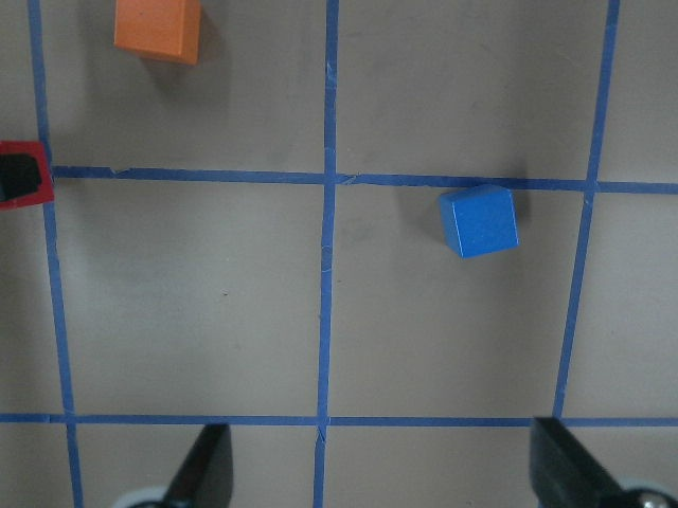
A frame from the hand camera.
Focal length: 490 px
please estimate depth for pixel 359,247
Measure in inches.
Pixel 359,247 appears at a camera distance of 17.7 in.
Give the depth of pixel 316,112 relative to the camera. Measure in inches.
The distance between the lens and pixel 316,112 is 16.6 in.
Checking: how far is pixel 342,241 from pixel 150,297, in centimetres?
The segment joining pixel 342,241 and pixel 150,297 has a length of 18.4 cm.
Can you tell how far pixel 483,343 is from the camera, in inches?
From where the picture was taken, pixel 483,343 is about 18.7 in away.
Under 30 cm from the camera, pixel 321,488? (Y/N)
N
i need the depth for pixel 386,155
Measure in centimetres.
Relative to the camera, pixel 386,155 sits at a depth of 43.2 cm.
